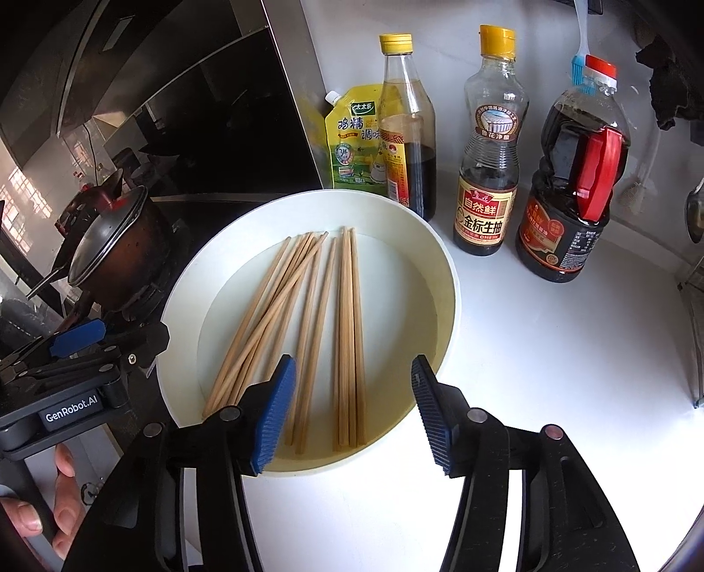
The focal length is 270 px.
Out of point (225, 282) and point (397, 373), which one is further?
point (225, 282)

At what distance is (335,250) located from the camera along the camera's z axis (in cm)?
31.4

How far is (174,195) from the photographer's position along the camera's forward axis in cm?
61.8

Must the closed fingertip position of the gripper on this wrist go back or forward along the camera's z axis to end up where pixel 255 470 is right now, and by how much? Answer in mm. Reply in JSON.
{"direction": "back", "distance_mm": 68}

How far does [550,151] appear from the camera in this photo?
0.174 meters

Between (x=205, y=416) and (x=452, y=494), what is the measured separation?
0.765 ft

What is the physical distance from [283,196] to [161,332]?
373mm

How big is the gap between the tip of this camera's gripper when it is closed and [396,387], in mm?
101

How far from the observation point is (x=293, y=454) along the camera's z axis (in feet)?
0.645

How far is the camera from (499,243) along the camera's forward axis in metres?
0.285

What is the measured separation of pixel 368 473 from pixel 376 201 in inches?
10.41

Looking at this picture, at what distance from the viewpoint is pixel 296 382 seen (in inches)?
9.06

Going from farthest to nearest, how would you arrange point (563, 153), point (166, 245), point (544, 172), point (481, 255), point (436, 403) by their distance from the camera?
1. point (166, 245)
2. point (481, 255)
3. point (544, 172)
4. point (563, 153)
5. point (436, 403)

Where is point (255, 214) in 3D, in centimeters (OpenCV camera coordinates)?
(-12.0, -10.3, 30.4)

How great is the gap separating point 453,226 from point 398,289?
0.121 meters

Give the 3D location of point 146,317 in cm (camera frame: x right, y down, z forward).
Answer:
(-32.7, 2.9, 33.4)

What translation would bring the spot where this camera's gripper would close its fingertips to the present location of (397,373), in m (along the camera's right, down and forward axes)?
(0.037, 0.027, 0.094)

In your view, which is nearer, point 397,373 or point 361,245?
point 397,373

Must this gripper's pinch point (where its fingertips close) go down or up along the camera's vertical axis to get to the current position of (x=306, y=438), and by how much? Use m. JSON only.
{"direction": "down", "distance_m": 0.079}

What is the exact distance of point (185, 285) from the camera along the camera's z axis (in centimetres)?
26.8

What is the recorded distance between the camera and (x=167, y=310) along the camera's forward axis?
241 millimetres

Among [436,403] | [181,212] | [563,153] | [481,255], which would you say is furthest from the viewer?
[181,212]

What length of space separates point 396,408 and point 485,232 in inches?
8.16

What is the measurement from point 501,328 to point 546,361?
0.062 m

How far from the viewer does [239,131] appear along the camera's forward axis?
1.130 ft

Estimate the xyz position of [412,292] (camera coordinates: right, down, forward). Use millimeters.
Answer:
(59, -7, 265)

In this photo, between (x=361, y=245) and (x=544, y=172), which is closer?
(x=544, y=172)
